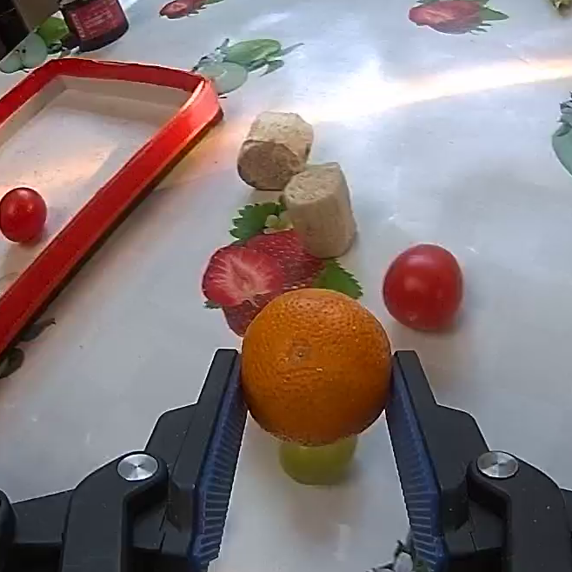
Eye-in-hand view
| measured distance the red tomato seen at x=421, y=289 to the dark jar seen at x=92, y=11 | 0.425 m |
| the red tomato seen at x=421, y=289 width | 0.030 m |
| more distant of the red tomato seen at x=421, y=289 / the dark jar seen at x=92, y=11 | The dark jar |
